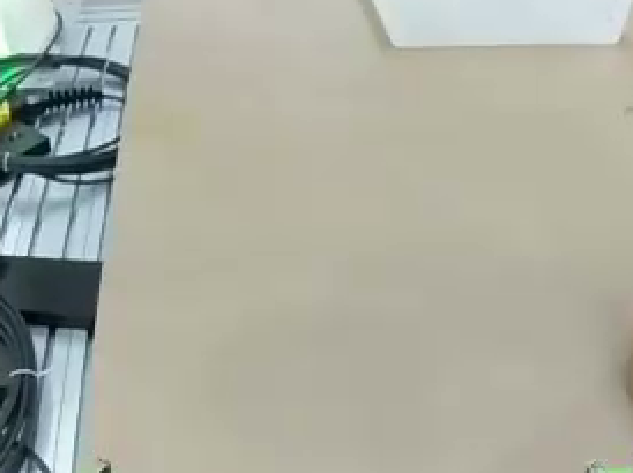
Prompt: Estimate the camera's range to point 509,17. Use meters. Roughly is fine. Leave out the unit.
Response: 0.62

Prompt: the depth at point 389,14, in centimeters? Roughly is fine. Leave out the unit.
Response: 62

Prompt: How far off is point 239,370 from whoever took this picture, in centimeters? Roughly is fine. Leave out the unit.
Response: 38

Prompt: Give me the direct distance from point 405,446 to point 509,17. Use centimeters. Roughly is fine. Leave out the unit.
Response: 39

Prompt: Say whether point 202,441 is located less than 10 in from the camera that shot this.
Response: No.

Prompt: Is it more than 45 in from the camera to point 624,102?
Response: No.

